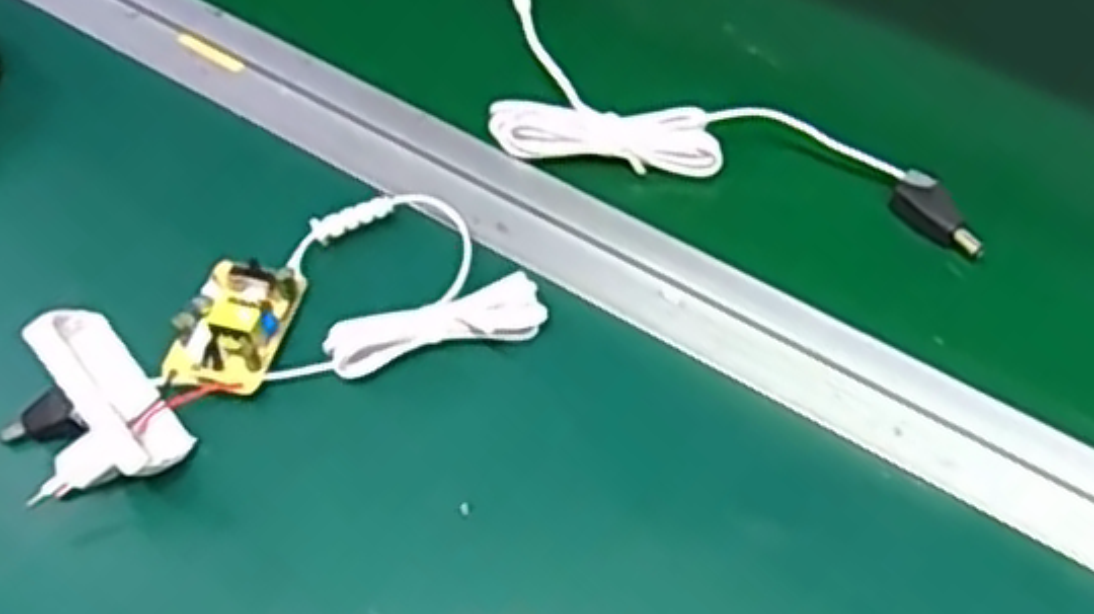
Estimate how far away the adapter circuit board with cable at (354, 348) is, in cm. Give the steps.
Opposite edges: (160, 372), (536, 285)
Real size ≈ 13.9 cm
Size in pixels = √((536 − 160)² + (372 − 285)²) = 386 px
Focal length ≈ 1230 px
Depth = focal length × real size ÷ size in pixels = 1230 × 13.9 ÷ 386 = 44.3 cm
